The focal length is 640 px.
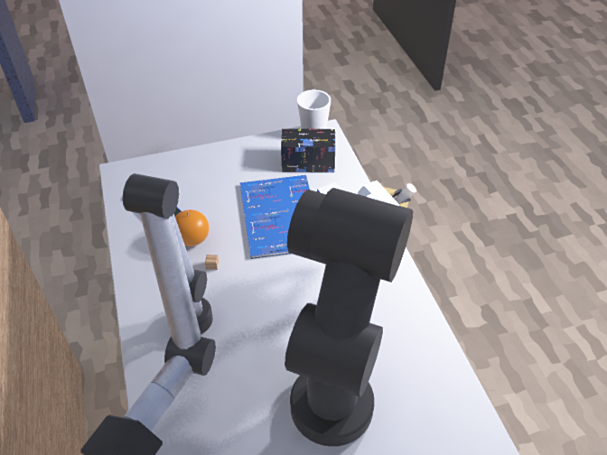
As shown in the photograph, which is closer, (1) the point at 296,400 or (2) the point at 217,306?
(1) the point at 296,400

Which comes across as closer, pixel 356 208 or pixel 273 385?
pixel 356 208

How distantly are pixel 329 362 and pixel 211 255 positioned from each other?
46.3cm

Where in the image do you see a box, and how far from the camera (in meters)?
(308, 150), 1.426 meters

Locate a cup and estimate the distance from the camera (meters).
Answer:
(313, 116), 1.476 meters

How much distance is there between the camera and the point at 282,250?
129.9 centimetres

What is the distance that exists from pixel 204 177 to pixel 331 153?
0.978 ft

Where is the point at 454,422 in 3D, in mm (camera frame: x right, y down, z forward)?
(250, 321, 1050)

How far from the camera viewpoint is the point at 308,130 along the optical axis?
145.9 cm

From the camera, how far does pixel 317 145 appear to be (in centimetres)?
142.1

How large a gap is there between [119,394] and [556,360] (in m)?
1.40

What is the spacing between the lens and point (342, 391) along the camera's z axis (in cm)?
95.4

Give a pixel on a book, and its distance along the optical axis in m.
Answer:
(270, 212), 1.374 m

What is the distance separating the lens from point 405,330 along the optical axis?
3.852ft

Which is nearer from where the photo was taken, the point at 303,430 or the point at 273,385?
the point at 303,430

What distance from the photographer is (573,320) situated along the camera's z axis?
2.16 metres

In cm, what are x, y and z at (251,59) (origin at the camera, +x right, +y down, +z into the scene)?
(-14.7, -47.6, 180.0)

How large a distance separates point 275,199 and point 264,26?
596 mm

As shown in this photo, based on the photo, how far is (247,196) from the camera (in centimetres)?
140.9

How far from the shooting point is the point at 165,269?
3.014ft
